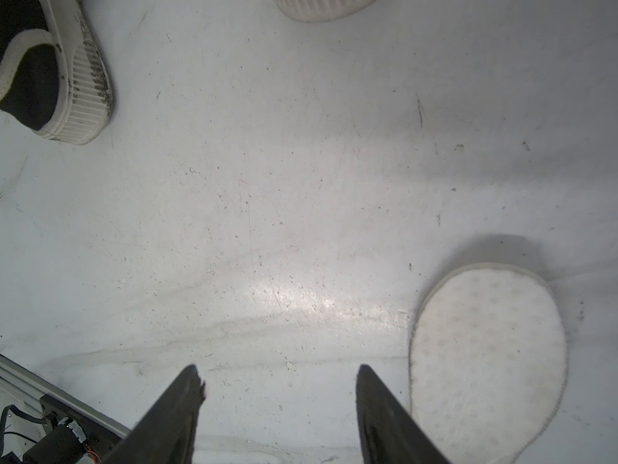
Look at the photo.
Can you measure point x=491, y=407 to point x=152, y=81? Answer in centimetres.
32 cm
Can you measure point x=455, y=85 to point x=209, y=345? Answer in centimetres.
27 cm
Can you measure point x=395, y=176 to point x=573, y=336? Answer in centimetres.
12 cm
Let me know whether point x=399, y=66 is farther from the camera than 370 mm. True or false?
False
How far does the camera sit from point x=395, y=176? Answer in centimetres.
16 cm
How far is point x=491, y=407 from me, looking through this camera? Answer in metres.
0.18 m
